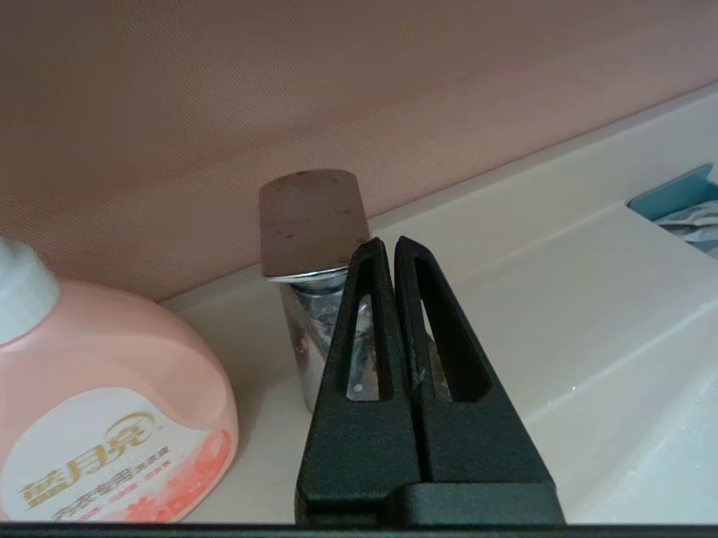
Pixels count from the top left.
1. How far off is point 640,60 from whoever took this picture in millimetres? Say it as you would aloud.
three hundred eighty millimetres
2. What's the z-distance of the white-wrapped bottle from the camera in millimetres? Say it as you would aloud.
not in the image
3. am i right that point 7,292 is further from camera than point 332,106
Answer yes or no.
no
